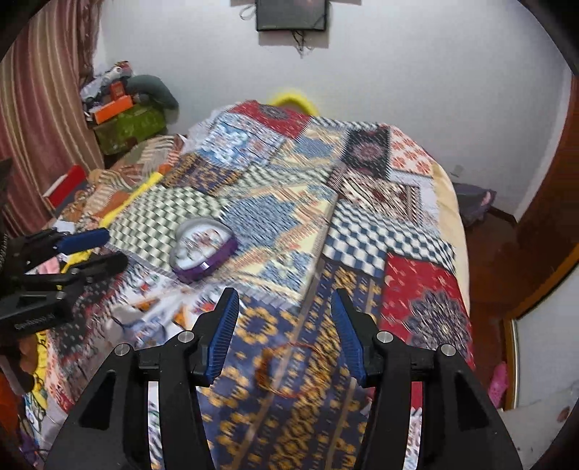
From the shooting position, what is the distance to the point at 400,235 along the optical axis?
307 millimetres

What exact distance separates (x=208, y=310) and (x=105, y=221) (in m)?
0.43

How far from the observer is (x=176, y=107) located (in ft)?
4.49

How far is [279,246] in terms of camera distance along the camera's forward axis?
28.8 cm

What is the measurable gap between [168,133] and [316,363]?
1977 millimetres

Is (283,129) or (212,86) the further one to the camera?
(212,86)

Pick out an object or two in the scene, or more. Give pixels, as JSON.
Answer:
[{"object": "striped maroon curtain", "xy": [46, 118]}, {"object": "dark wall-mounted screen", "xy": [291, 14]}]

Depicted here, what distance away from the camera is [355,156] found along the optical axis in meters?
0.60

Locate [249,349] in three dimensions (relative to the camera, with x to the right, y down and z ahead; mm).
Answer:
(-30, 105, 193)

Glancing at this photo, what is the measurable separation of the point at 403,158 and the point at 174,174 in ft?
1.97

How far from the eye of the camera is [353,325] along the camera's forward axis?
84mm

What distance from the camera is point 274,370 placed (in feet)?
0.58

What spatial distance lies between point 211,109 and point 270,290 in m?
1.56

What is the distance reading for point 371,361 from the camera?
0.07m

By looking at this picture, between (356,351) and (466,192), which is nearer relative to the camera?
(356,351)

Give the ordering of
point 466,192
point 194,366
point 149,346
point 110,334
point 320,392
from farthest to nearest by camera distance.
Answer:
1. point 466,192
2. point 110,334
3. point 149,346
4. point 320,392
5. point 194,366

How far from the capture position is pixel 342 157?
59.3 centimetres

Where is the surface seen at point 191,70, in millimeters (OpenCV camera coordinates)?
(-625, -1162, 1118)
